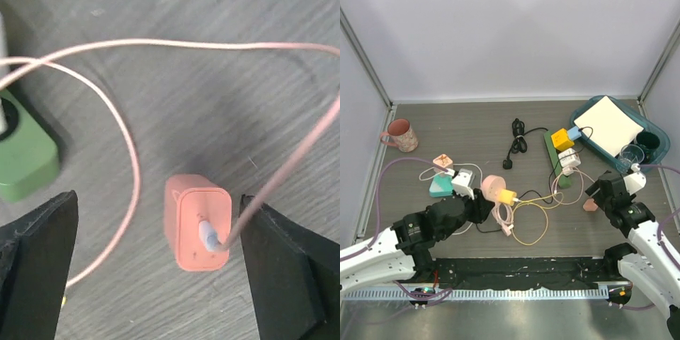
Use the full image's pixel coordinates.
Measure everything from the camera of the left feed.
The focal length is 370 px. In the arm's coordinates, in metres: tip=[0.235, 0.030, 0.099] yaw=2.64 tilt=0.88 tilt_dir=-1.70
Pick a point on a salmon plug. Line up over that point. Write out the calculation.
Salmon plug: pixel (196, 236)
Where the gripper would land: (184, 193)
Gap right in the image: about 0.006 m
Gap up in the image: about -0.021 m
Image right, in the arm's axes = (cos(yaw), sin(yaw)) = (cos(2.64), sin(2.64)) = (-0.877, 0.481)
Image up, in the arm's axes = (-sin(yaw), cos(yaw)) = (-0.481, -0.877)
Move = gap right * image right + gap up * image up = 0.006 * (-0.877, 0.481) + (-0.021) * (-0.481, -0.877) = (0.005, 0.021) m
Goal = tip + move = (0.235, 0.030) + (0.005, 0.021) = (0.240, 0.051) m
Length of the move = sqrt(0.005^2 + 0.021^2) = 0.022 m
Lined up to begin with (within 0.02 m)? 0.022 >= 0.02, so no
